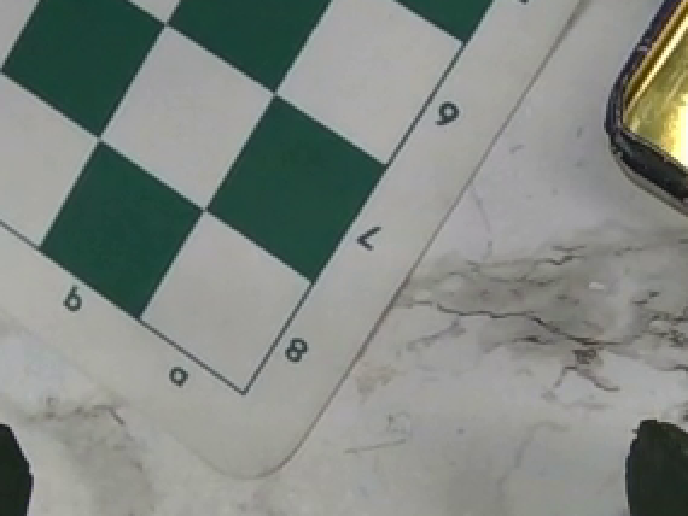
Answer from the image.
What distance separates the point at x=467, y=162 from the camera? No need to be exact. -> About 11 inches.
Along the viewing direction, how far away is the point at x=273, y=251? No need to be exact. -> About 11 inches.
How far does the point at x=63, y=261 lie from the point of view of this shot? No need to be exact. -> About 12 inches.
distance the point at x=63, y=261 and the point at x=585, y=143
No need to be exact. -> About 6 inches.
